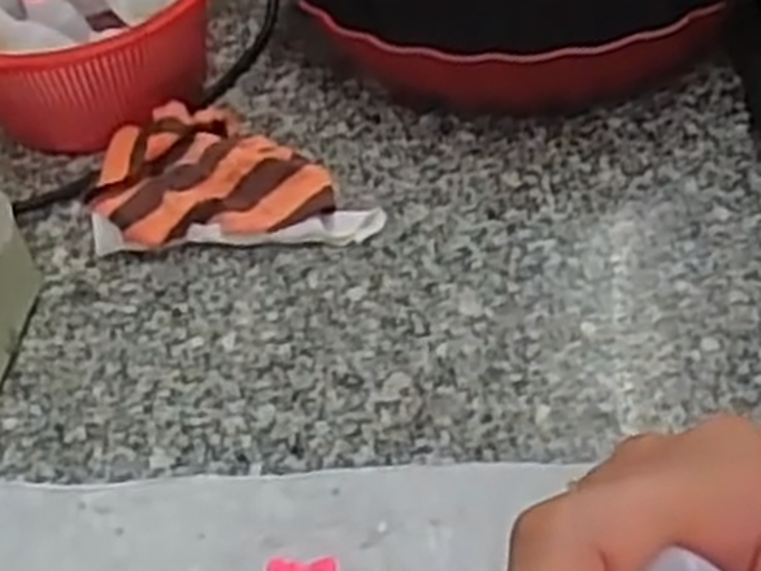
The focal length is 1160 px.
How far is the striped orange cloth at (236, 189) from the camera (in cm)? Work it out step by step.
Endpoints: (90, 224), (381, 211)
Real size ≈ 13.4 cm
Size in pixels = √((381 - 90)² + (224 - 211)²) = 291 px
Distance = focal length × real size / size in pixels = 1160 × 13.4 / 291 = 53.4 cm
